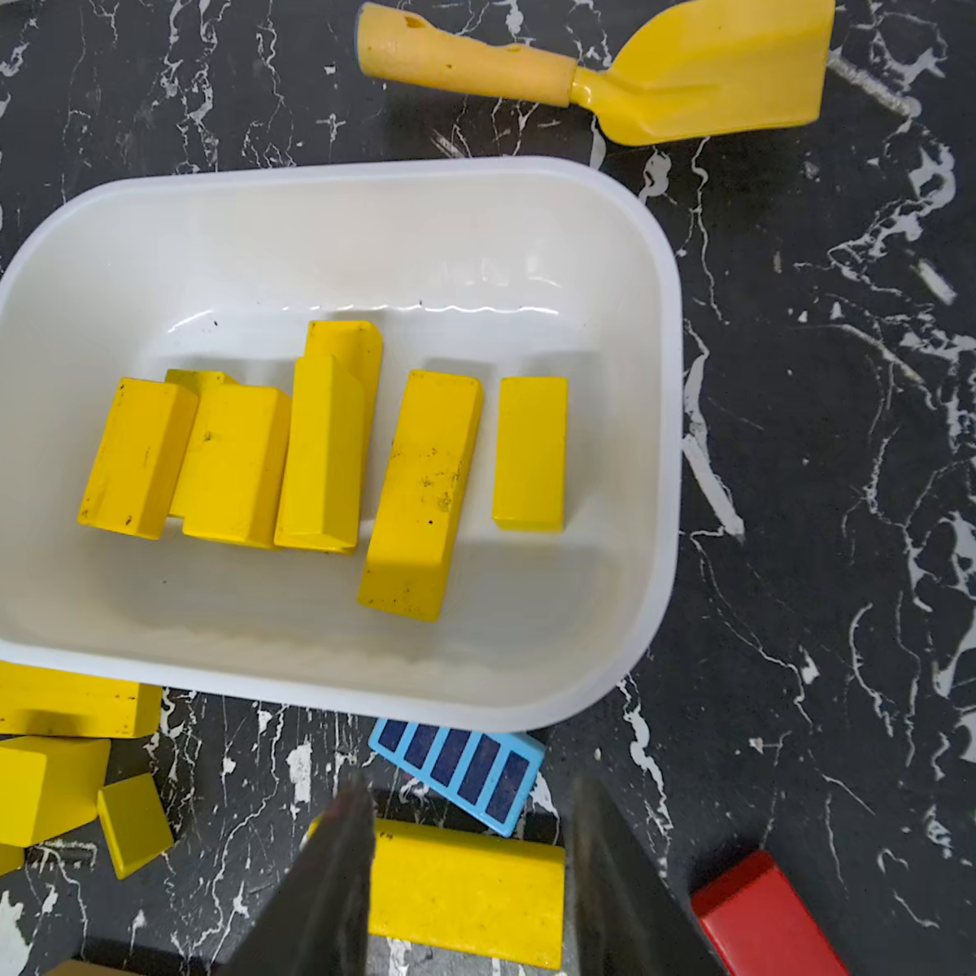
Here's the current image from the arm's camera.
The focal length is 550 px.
Operator: Find the gripper displacement, left-right and up-down in the camera view, that aligns it with the white tub located at (308, 174).
Robot: 2.3 inches left and 3.8 inches up to line up with the white tub located at (308, 174).
Operator: How far does the hand have to reach forward to get level with the white tub located at (308, 174)?
Robot: 6.0 inches.
